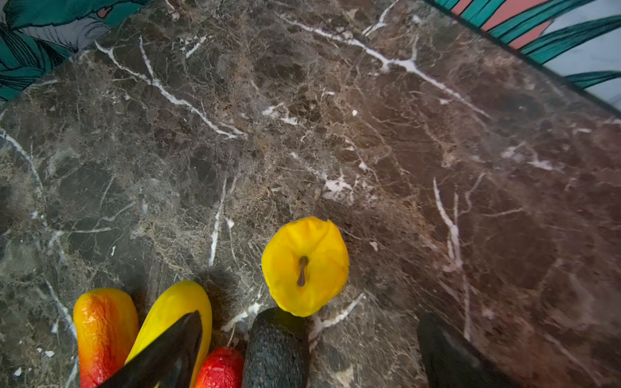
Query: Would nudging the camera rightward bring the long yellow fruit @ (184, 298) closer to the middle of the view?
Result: no
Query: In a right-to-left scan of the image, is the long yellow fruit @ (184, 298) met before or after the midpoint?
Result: after
